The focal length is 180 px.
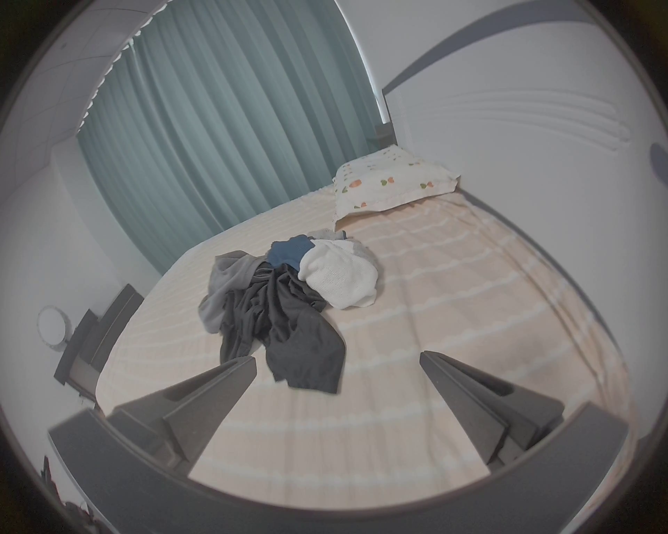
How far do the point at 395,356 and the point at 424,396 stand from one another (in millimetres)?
71

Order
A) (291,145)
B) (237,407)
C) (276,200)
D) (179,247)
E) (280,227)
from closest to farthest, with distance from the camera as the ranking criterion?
(237,407) → (280,227) → (291,145) → (276,200) → (179,247)

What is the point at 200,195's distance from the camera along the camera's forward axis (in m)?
1.42

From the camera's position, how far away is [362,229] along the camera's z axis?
52.8 centimetres

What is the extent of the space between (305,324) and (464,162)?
57.6 centimetres

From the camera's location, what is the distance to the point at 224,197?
1451mm

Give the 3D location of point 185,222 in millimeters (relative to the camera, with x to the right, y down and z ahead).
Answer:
(-1623, -490, 1603)

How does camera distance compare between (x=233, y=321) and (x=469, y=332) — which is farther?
(x=233, y=321)

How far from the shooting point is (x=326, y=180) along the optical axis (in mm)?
1390

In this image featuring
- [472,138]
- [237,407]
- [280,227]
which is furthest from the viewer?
[280,227]

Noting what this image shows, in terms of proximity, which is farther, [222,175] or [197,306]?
[222,175]

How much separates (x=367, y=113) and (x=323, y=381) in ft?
5.23

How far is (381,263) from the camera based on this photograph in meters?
0.40

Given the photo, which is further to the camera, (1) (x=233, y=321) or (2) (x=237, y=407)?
(1) (x=233, y=321)

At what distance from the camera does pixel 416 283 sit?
0.33 metres

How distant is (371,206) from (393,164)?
0.24 meters

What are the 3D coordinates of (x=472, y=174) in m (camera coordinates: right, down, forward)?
(0.374, -0.250, 0.376)

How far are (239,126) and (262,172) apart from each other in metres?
0.42

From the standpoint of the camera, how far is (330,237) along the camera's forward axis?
1.475 ft

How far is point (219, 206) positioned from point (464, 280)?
1911mm

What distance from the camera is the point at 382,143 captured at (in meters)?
1.03

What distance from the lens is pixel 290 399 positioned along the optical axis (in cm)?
24.2

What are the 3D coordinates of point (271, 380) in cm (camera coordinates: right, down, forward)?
(-11.0, 20.2, 27.8)
